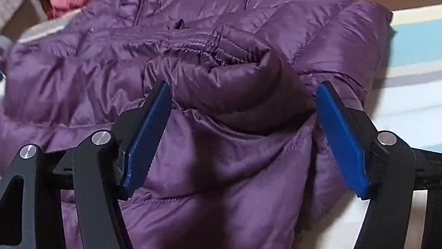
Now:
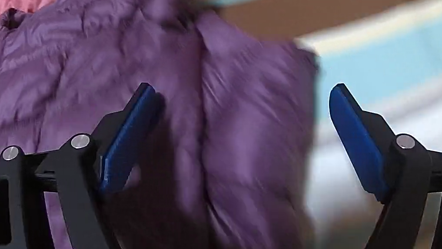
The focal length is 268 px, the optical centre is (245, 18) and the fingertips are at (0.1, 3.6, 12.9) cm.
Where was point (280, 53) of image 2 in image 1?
[365, 4]
